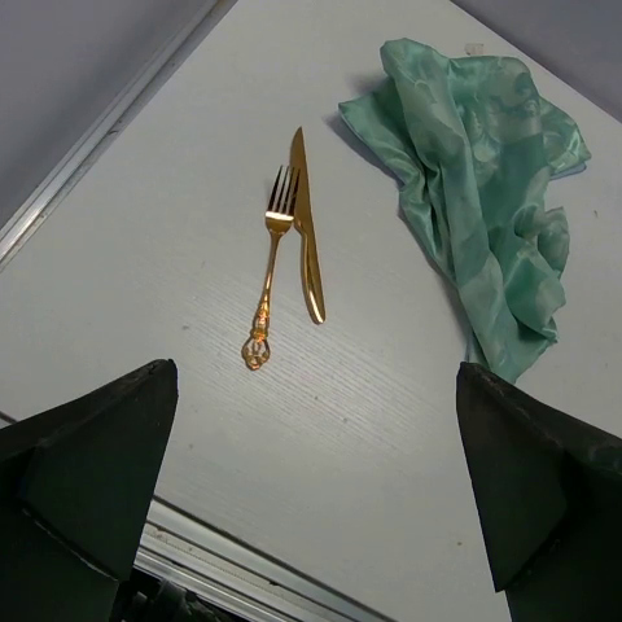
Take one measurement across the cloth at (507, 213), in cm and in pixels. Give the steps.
Actual size ≈ 31.7 cm
Edge pixels: (419, 43), (556, 309)
Size in the image = √((556 - 419)² + (309 - 43)²) = 299 px
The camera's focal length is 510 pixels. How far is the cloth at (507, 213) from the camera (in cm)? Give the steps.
Depth = focal length · actual size / size in the image = 510 · 31.7 / 299 = 54.1 cm
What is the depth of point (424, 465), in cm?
48.9
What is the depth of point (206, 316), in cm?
46.9
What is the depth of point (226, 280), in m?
0.483
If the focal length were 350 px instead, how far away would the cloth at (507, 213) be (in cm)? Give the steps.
Depth = focal length · actual size / size in the image = 350 · 31.7 / 299 = 37.1 cm
